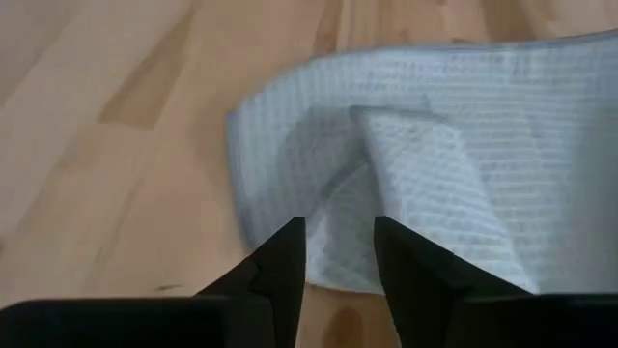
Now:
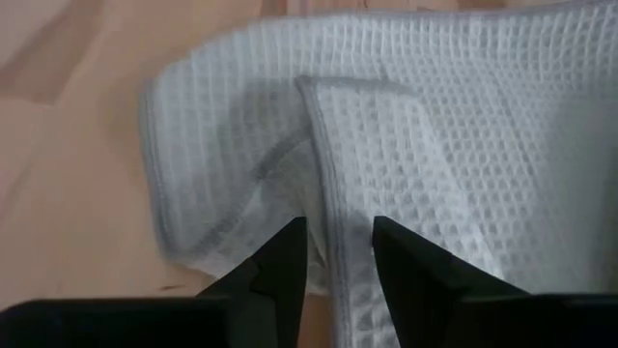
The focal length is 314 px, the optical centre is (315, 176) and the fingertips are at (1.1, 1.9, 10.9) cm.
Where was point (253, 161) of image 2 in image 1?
[317, 181]
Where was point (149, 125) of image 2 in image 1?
[233, 149]
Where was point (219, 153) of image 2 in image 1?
[290, 173]
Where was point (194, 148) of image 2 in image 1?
[269, 169]
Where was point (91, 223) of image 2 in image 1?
[186, 229]
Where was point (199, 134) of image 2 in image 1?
[273, 157]
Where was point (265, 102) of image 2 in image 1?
[325, 129]
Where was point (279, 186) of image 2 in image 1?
[344, 201]
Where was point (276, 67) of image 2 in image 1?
[334, 97]
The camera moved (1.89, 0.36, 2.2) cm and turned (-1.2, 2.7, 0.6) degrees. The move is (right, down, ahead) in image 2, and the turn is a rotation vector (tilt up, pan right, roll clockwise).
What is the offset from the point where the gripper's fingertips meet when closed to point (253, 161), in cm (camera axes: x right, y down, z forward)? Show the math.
Same point in image 1: (317, 181)
Lens distortion: small
With the camera's turn undone = (317, 181) rotated by (1.2, -2.7, -0.6) degrees = (302, 174)
Parallax in x = 302 - 253 = 49 px
Pixels from centre = 302 - 315 = -13 px
Depth = (focal length × move right - pixels from centre × move ahead) / parallax = (314 × 1.89 - (-13) × 2.2) / 49 = (593.46 - (-28.6)) / 49 = 622.06 / 49 = 12.7 cm
Right of the camera = (x - centre x) × depth / focal length = (253 - 315) × 12.7 / 314 = -2.5 cm
Down from the camera = (y - centre y) × depth / focal length = (161 - 176) × 12.7 / 314 = -0.6 cm
From the fingertips = (right, down, depth) - fingertips = (-2.5, -0.6, 12.7) - (1.1, 1.9, 10.9) = (-3.6, -2.5, 1.8) cm
Between the fingers? no
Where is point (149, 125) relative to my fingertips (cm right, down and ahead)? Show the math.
Same point in image 1: (233, 149)
Lens distortion: small
With the camera's turn undone = (233, 149) rotated by (1.2, -2.7, -0.6) degrees = (216, 143)
Parallax in x = 216 - 149 = 67 px
Pixels from centre = 216 - 315 = -99 px
Depth = (focal length × move right - pixels from centre × move ahead) / parallax = (314 × 1.89 - (-99) × 2.2) / 67 = (593.46 - (-217.8)) / 67 = 811.26 / 67 = 12.1 cm
Right of the camera = (x - centre x) × depth / focal length = (149 - 315) × 12.1 / 314 = -6.4 cm
Down from the camera = (y - centre y) × depth / focal length = (125 - 176) × 12.1 / 314 = -2.0 cm
From the fingertips = (right, down, depth) - fingertips = (-6.4, -2.0, 12.1) - (1.1, 1.9, 10.9) = (-7.5, -3.9, 1.2) cm
Between the fingers? no
